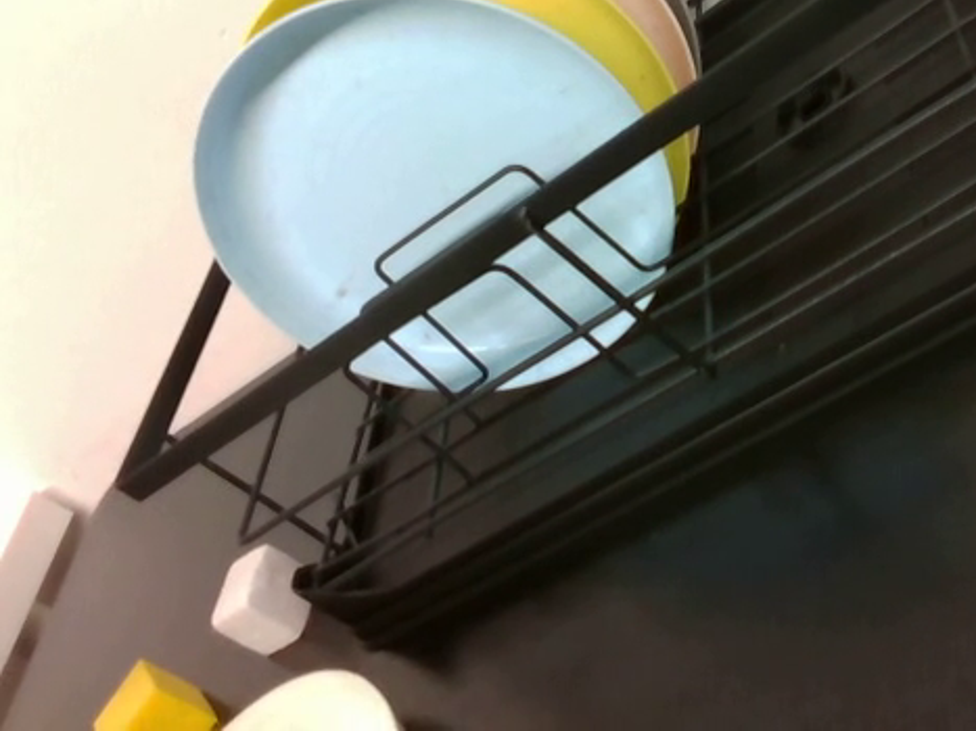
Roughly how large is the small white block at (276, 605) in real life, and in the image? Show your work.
True size ≈ 4.3 cm
Edges: (224, 579), (306, 621)
Apparent size = √((306 − 224)² + (621 − 579)²) = 92 px
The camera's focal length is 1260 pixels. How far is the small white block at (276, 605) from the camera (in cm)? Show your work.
Distance = focal length × true size / apparent size = 1260 × 4.3 / 92 = 58.9 cm
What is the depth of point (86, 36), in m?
0.68
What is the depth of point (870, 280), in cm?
48.4
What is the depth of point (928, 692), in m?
0.37
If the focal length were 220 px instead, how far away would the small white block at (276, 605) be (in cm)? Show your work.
Distance = focal length × true size / apparent size = 220 × 4.3 / 92 = 10.3 cm
